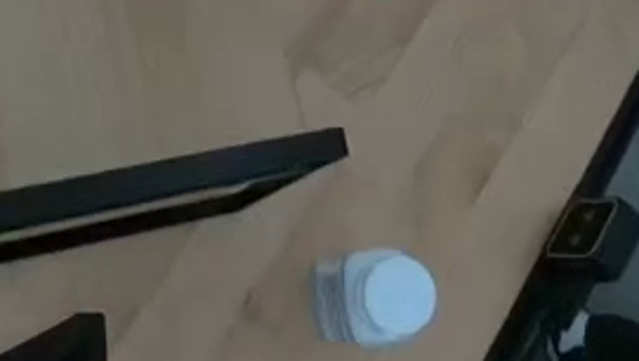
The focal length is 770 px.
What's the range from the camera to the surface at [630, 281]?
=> 1.527 m
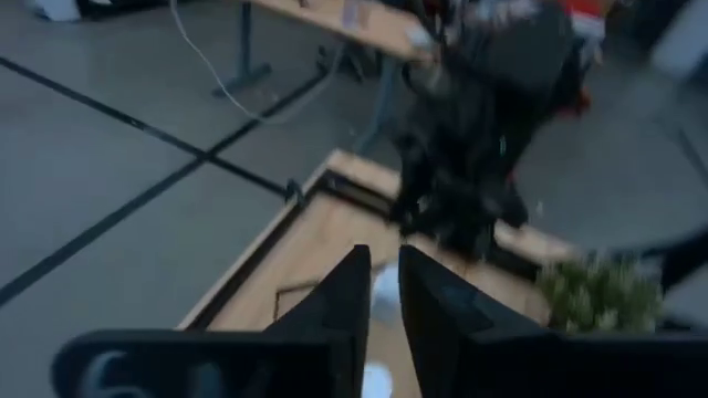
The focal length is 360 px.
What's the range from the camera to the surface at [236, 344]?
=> 0.034 m
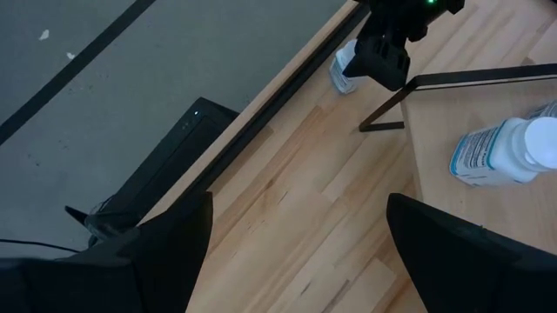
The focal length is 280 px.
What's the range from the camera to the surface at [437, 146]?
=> 0.284 m
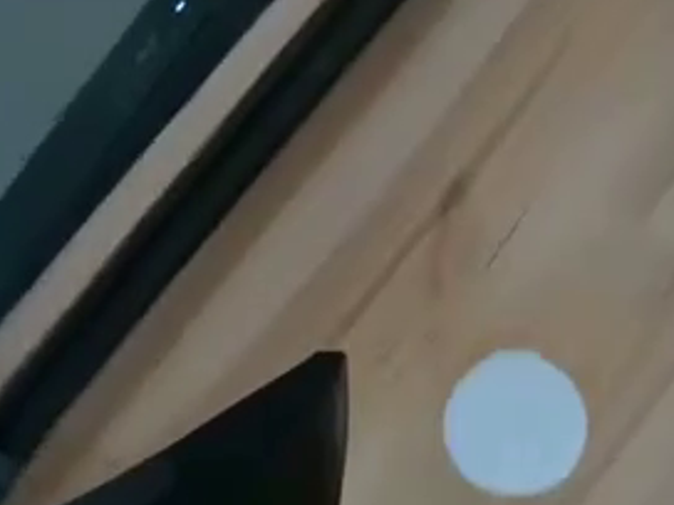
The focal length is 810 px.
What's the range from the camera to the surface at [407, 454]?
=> 0.312 m
